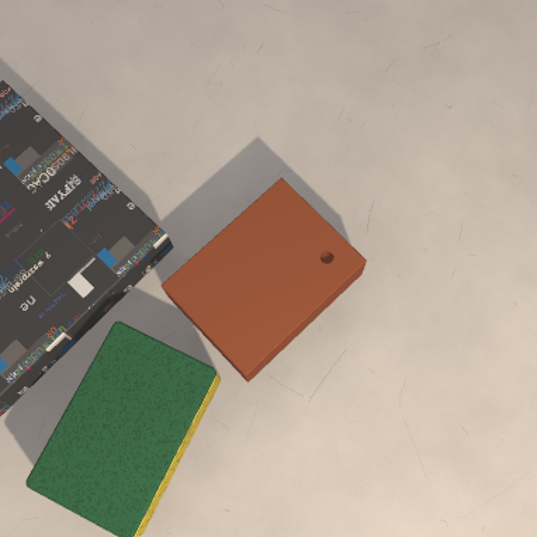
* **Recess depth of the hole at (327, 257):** 0.4 centimetres
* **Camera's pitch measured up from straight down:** 15 degrees
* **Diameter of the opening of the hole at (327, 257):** 0.7 centimetres
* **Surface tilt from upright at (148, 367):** 90 degrees
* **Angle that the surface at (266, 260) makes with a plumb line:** 90 degrees
